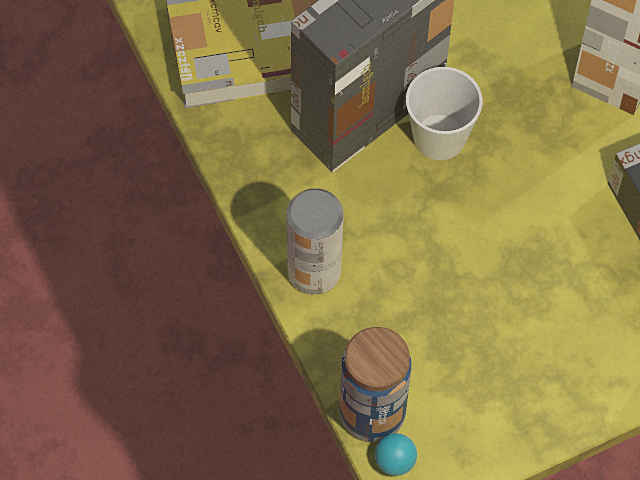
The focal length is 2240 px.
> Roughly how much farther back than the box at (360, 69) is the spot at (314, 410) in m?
By about 0.82 m.
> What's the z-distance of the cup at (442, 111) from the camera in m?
2.27 m from the camera.
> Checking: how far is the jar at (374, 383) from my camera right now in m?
Roughly 2.00 m.
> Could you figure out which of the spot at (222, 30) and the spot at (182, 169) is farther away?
My answer is the spot at (182, 169).
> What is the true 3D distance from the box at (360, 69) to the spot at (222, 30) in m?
approx 0.23 m
